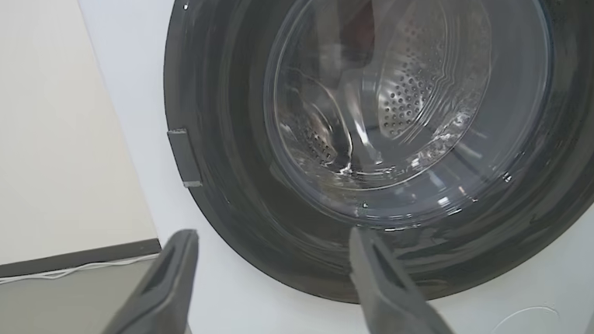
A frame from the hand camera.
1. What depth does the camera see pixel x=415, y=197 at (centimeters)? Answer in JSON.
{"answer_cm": 48.5}
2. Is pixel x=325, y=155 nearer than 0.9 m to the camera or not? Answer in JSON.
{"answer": true}
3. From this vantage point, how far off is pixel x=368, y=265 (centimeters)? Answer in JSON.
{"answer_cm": 8.1}
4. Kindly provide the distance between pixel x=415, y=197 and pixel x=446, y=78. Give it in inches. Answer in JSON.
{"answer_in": 5.9}
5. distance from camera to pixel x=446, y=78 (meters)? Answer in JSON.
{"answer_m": 0.462}
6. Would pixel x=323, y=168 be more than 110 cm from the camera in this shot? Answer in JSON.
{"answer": false}
